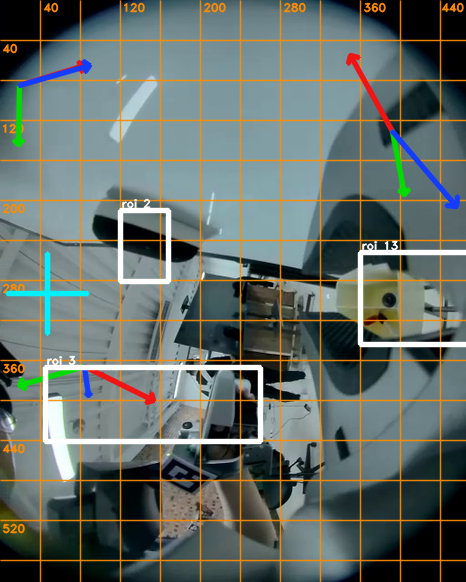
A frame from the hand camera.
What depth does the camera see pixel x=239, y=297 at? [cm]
The distance from the camera to pixel x=239, y=297 is 192 cm.
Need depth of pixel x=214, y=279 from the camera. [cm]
Pixel x=214, y=279 sits 212 cm from the camera.
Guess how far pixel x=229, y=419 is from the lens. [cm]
Pixel x=229, y=419 sits 13 cm from the camera.
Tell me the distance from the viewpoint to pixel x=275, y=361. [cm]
The distance between the lens and pixel x=275, y=361 is 199 cm.
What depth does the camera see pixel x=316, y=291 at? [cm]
The camera is separated from pixel x=316, y=291 by 186 cm.
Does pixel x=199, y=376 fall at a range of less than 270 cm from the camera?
Yes
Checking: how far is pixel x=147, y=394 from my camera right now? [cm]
Judging by eye, pixel x=147, y=394 is 271 cm from the camera.
